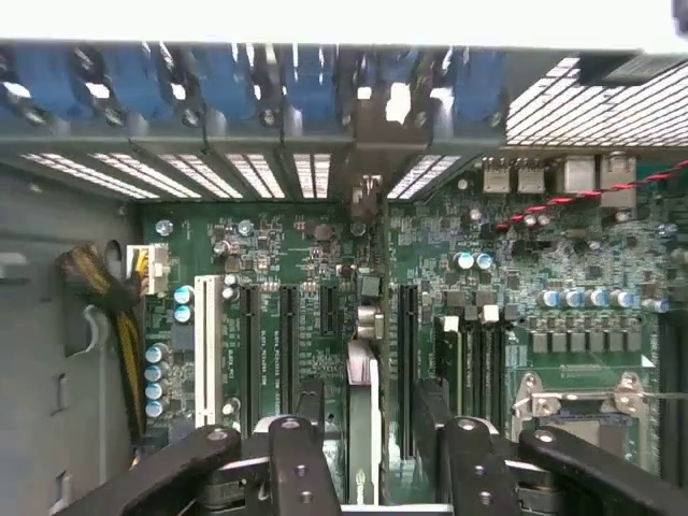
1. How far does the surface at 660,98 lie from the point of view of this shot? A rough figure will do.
13 cm
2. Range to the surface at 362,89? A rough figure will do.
11 cm
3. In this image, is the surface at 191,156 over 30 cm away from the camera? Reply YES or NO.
NO
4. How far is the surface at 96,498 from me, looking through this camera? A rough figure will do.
7 cm
